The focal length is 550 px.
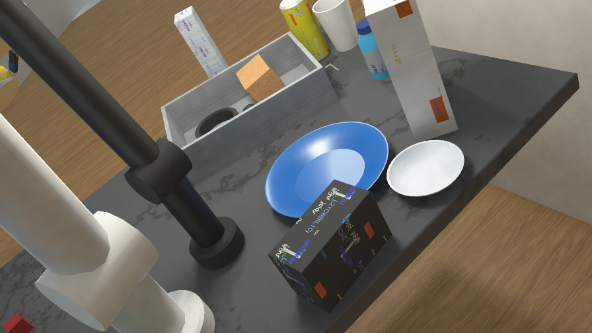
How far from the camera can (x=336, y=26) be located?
3.477 feet

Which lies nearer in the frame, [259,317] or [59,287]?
[59,287]

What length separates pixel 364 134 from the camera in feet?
2.80

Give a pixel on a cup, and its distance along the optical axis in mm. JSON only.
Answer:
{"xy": [337, 22], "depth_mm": 1055}

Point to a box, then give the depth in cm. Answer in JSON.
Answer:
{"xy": [259, 79], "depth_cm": 100.8}

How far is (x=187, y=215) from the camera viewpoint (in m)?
0.75

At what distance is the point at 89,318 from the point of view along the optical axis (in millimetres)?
605

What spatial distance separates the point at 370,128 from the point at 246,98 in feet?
1.21

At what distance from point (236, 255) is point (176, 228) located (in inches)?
6.65

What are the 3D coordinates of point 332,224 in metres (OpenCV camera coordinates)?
(0.043, 0.068, 0.644)

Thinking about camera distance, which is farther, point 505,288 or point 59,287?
point 505,288

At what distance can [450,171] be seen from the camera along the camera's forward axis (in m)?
0.74

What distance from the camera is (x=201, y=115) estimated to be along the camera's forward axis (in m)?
1.13

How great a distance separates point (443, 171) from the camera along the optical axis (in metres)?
0.74

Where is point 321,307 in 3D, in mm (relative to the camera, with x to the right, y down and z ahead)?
(31, 170, 664)

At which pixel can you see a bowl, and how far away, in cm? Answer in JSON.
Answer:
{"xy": [425, 168], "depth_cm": 76.1}

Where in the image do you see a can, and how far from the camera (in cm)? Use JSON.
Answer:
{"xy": [304, 27], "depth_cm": 106.6}

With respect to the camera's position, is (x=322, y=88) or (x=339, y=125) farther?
(x=322, y=88)

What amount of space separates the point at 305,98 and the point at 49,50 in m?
0.45

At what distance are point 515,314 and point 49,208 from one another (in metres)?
1.02

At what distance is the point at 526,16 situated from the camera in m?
1.00
